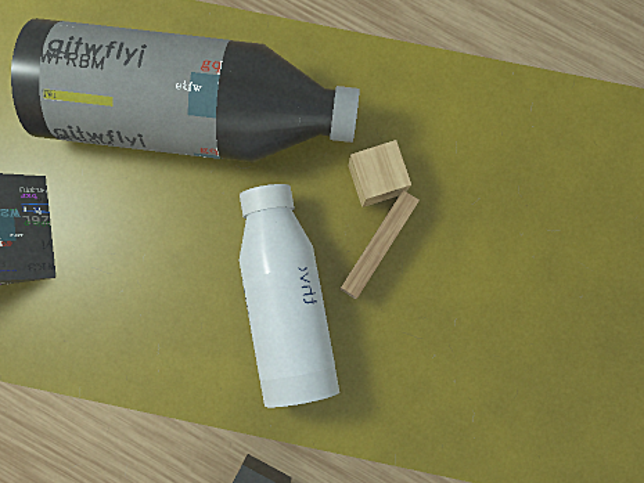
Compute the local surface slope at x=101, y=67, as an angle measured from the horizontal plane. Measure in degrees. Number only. 1
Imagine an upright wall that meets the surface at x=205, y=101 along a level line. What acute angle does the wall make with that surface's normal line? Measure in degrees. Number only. 21
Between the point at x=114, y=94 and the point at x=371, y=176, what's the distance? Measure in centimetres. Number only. 15
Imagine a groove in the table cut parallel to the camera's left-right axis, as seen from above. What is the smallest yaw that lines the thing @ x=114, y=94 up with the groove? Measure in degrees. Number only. 7
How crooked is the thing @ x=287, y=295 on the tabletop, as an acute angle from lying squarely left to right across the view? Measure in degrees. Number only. 80
